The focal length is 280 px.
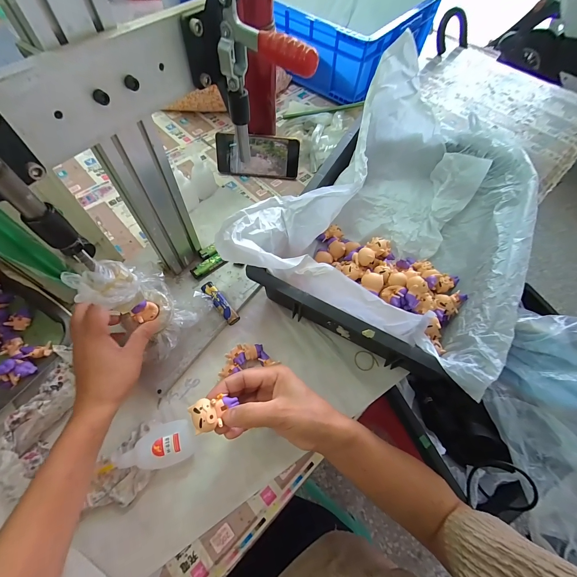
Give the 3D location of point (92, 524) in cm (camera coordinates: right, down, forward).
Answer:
(-21.6, 26.1, 30.7)

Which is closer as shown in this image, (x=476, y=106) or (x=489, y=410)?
(x=489, y=410)

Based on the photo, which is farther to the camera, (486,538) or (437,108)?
(437,108)

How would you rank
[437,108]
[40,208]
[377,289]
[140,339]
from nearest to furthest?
[40,208], [140,339], [377,289], [437,108]

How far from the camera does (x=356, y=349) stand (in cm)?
41.4

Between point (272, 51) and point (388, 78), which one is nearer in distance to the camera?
point (272, 51)

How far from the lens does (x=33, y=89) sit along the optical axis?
0.190 meters

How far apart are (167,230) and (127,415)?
0.250 meters

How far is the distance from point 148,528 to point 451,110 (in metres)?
1.020

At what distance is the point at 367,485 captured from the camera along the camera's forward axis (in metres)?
0.314

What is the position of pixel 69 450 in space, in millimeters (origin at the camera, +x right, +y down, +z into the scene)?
(-197, 145, 249)

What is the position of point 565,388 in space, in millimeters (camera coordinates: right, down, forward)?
(501, 181, 501)

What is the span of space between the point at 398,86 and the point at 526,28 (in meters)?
2.400

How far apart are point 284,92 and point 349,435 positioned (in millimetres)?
819

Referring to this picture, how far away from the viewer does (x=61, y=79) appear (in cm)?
19.9

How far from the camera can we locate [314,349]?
0.413 metres

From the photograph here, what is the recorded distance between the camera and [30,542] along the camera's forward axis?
21.7 centimetres

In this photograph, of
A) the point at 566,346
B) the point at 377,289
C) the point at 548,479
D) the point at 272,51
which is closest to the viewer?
the point at 272,51

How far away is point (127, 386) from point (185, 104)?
24.55 inches

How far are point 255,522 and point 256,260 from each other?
1.002 ft

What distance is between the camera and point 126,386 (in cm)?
30.2

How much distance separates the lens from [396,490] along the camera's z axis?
1.016ft

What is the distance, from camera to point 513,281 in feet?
1.155
